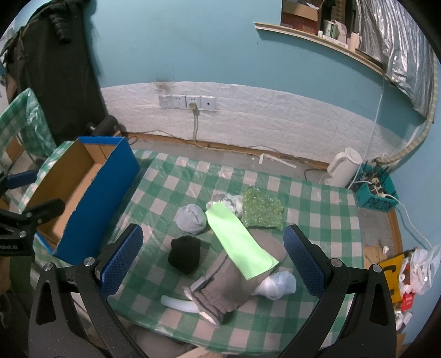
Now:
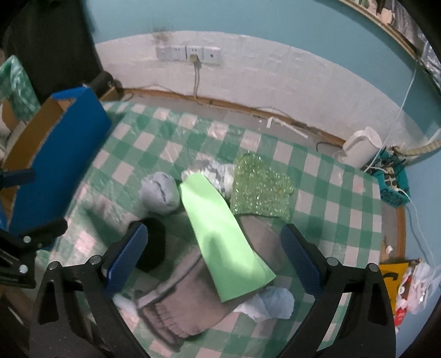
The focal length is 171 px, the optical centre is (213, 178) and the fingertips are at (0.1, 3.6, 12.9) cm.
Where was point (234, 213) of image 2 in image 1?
[245, 226]
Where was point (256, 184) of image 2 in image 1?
[257, 206]
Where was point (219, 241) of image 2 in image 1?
[238, 245]
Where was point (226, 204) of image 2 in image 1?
[240, 221]
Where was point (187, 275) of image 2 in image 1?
[219, 269]
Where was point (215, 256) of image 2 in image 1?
[237, 254]
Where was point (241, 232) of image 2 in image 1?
[252, 238]
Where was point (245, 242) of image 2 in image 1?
[256, 244]
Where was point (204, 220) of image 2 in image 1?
[226, 233]
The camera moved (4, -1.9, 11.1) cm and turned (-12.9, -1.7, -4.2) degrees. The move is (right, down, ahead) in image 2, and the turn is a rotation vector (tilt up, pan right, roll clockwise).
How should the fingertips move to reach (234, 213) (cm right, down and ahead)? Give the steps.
Same point in image 1: (245, 226)
Lens distortion: too large to triangulate
Estimated depth ≈ 21.1 cm
Right of the camera = (x − centre x) × depth ÷ focal length = (234 − 213) × 21.1 ÷ 171 = 2.6 cm
Down from the camera = (y − centre y) × depth ÷ focal length = (213 − 178) × 21.1 ÷ 171 = 4.3 cm
From the fingertips = (right, down, depth) − fingertips = (2.6, 4.3, 21.1) − (0.1, 3.6, 12.9) = (2.5, 0.7, 8.2) cm
Between the fingers? no
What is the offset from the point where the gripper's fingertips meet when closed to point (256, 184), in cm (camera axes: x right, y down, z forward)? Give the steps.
Same point in image 1: (257, 206)
Lens distortion: too large to triangulate
Estimated depth ≈ 22.3 cm
Right of the camera ≈ 5.8 cm
Down from the camera ≈ 0.8 cm
From the fingertips = (right, down, depth) − fingertips = (5.8, 0.8, 22.3) − (0.1, 3.6, 12.9) = (5.7, -2.8, 9.4) cm
Between the fingers? no
